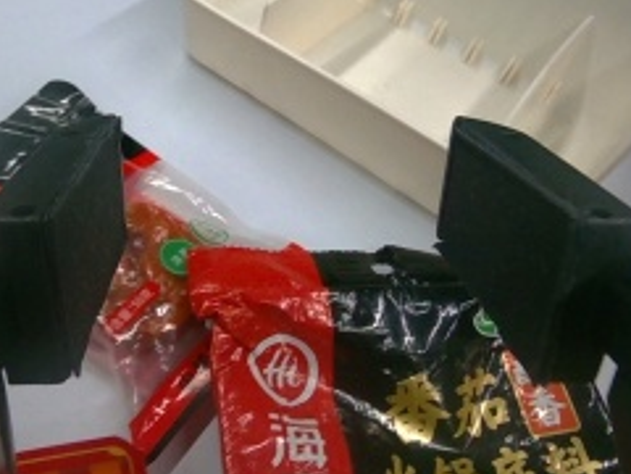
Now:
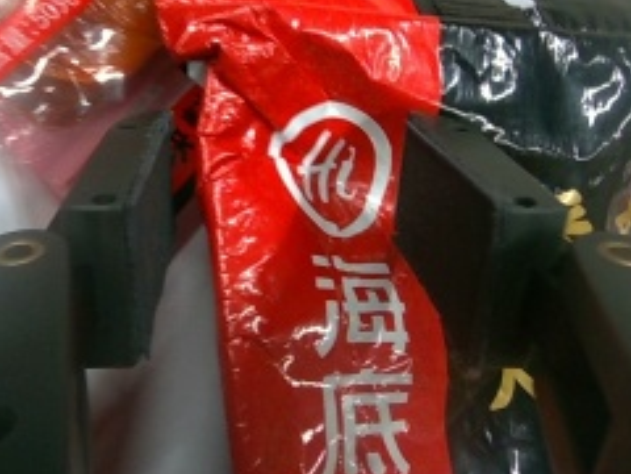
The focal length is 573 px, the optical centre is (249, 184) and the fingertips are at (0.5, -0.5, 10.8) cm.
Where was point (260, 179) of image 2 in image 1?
[242, 375]
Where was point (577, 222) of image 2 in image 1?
[428, 392]
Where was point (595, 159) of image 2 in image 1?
[429, 352]
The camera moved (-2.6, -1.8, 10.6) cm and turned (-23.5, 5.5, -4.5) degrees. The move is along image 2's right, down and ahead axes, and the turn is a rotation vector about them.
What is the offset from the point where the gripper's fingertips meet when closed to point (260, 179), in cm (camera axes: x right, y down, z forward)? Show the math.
Match in image 1: (242, 375)
Lens distortion: small
Corrected for the turn = (242, 375) rotated by (23.5, -5.5, 4.5) degrees = (182, 130)
Disparity in x = 182 − 260 = -78 px
Pixels from centre = 182 − 249 = -67 px
Depth = (focal length × move right − pixels from centre × move ahead) / disparity = (573 × (-2.6) − (-67) × 10.6) / (-78) = (-1489.8 − (-710.2)) / (-78) = -779.6 / (-78) = 10.0 cm
Right of the camera = (x − centre x) × depth / focal length = (260 − 249) × 10.0 / 573 = 0.2 cm
Down from the camera = (y − centre y) × depth / focal length = (179 − 184) × 10.0 / 573 = -0.1 cm
Offset = (right, down, depth) − fingertips = (0.2, -0.1, 10.0) − (0.5, -0.5, 10.8) = (-0.3, 0.4, -0.8) cm
Is that point where the fingertips would close? yes
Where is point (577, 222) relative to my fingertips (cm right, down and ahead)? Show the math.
Match in image 1: (428, 392)
Lens distortion: small
Corrected for the turn = (428, 392) rotated by (23.5, -5.5, 4.5) degrees = (353, 157)
Disparity in x = 353 − 577 = -224 px
Pixels from centre = 353 − 249 = 104 px
Depth = (focal length × move right − pixels from centre × move ahead) / disparity = (573 × (-2.6) − 104 × 10.6) / (-224) = (-1489.8 − 1102.4) / (-224) = -2592.2 / (-224) = 11.6 cm
Right of the camera = (x − centre x) × depth / focal length = (577 − 249) × 11.6 / 573 = 6.6 cm
Down from the camera = (y − centre y) × depth / focal length = (222 − 184) × 11.6 / 573 = 0.8 cm
Offset = (right, down, depth) − fingertips = (6.6, 0.8, 11.6) − (0.5, -0.5, 10.8) = (6.1, 1.3, 0.8) cm
Is that point where the fingertips would close? no
